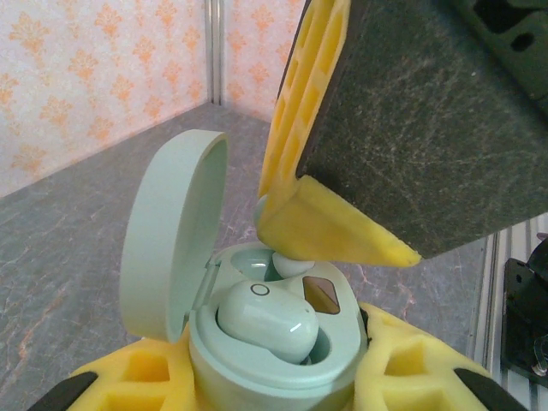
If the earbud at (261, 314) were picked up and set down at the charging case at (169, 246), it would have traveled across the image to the left.
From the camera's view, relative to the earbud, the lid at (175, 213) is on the left.
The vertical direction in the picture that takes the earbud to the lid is up.
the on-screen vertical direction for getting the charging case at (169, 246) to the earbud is down
